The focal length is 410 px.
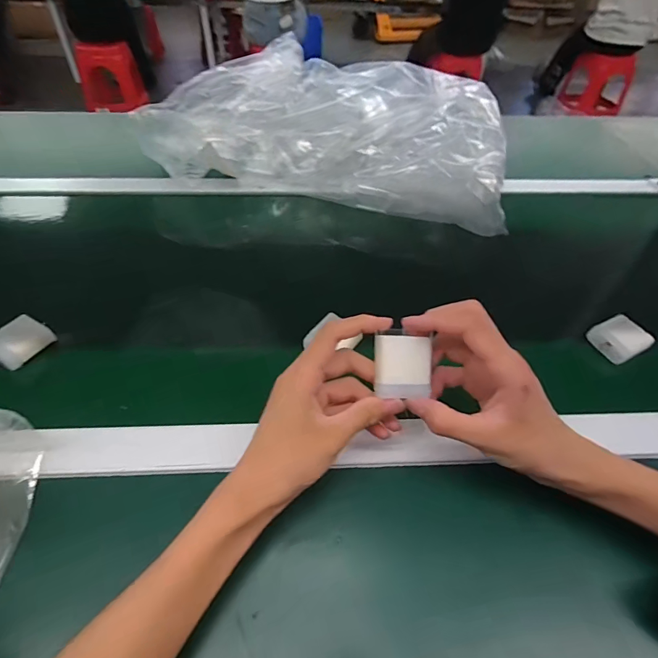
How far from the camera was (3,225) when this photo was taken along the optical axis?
1384mm

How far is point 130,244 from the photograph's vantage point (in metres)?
1.58

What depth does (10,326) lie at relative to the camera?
0.39m

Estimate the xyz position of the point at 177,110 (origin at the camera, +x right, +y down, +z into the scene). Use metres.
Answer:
(-0.215, -0.309, 0.580)

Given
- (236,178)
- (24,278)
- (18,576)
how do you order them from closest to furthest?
(18,576) < (236,178) < (24,278)

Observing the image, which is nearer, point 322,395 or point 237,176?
point 322,395

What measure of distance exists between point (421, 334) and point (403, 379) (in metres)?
0.04

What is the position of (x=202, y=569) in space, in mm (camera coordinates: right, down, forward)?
(-74, 141, 235)

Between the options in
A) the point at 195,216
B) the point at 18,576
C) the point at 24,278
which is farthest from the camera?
the point at 24,278

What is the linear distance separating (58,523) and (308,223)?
521mm

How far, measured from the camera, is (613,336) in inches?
16.51

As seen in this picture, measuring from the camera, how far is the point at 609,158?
2.608ft

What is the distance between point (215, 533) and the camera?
241mm

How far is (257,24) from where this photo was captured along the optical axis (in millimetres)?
2267

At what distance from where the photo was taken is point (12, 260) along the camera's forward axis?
1422 millimetres

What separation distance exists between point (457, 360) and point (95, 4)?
2.84 meters

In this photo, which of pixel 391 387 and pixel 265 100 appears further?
pixel 265 100

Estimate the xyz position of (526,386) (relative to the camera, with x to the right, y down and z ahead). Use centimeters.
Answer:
(13.0, 3.8, 27.1)

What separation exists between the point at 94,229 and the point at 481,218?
4.915 ft

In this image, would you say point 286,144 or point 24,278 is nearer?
point 286,144

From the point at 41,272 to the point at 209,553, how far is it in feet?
5.33

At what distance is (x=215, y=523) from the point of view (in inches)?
9.60

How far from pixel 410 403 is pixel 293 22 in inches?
102.83
